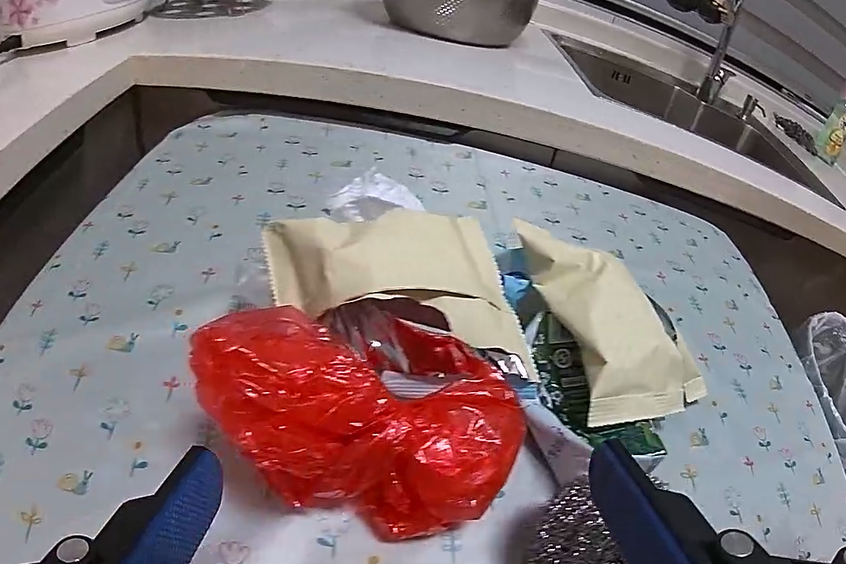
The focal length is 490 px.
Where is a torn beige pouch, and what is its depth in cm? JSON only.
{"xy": [383, 261], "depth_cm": 22.6}
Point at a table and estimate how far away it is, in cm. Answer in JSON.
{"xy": [99, 300], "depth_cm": 28.8}
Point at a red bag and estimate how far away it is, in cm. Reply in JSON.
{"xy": [352, 418], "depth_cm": 18.9}
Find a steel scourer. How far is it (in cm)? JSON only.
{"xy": [581, 556], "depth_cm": 17.4}
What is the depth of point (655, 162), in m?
0.488
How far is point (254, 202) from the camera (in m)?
0.389
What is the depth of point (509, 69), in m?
0.556
